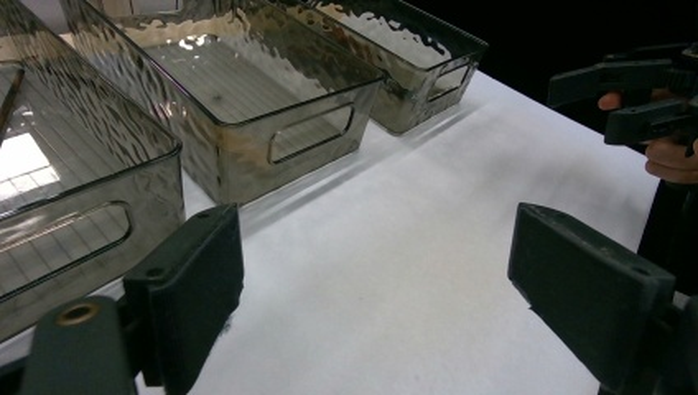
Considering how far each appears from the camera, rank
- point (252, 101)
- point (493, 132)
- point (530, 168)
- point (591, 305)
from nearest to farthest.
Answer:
point (591, 305)
point (252, 101)
point (530, 168)
point (493, 132)

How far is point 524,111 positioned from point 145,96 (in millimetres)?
458

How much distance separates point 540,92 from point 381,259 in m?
0.531

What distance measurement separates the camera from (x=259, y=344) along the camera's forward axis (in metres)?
0.196

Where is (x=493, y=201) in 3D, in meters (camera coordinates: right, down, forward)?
(0.137, 0.004, 0.334)

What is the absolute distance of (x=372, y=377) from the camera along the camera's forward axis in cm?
19.7

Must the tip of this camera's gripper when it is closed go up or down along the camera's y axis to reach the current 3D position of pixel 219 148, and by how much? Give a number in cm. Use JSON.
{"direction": "up", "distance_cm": 3.6}

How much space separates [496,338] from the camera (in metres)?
0.233

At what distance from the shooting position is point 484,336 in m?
0.232

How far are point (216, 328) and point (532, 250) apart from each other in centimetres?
7.7

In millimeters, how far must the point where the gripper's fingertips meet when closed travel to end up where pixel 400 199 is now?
197

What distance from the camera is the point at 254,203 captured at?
266mm

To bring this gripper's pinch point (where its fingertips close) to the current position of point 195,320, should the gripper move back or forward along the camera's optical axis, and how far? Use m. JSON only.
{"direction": "back", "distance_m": 0.044}

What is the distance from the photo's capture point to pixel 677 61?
0.864 ft

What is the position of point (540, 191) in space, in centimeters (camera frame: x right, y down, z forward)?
(19.9, -0.5, 36.4)

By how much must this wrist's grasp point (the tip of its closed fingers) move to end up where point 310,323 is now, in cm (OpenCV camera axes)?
(-3.3, 6.8, 9.9)

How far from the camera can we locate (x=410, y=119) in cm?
36.7

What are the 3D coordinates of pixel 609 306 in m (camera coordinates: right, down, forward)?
(0.050, 0.021, 0.067)

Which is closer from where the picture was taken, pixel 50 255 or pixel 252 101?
pixel 50 255

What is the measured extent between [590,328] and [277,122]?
19.5cm

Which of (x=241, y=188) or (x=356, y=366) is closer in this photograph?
(x=356, y=366)

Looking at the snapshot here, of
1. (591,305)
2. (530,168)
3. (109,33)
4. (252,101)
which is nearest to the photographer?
(591,305)

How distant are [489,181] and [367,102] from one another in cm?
15.2

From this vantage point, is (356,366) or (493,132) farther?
(493,132)

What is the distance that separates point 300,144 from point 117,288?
0.182 meters

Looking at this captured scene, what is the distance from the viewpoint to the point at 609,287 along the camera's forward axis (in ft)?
0.220

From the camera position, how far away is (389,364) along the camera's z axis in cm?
20.5
